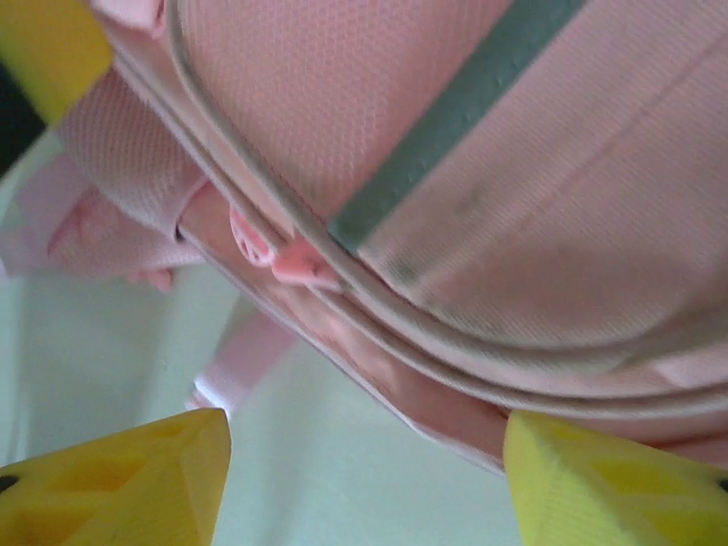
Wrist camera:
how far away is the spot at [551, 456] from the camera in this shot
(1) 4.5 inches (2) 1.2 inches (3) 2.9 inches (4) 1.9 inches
(3)
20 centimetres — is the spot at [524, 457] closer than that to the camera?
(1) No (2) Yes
(2)
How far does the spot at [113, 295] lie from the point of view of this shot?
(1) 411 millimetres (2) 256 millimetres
(2)
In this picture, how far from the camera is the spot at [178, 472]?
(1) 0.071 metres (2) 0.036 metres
(1)
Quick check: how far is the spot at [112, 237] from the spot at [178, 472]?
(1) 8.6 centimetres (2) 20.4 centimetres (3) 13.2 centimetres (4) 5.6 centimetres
(2)
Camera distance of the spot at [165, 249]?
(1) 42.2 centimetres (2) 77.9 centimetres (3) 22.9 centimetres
(3)
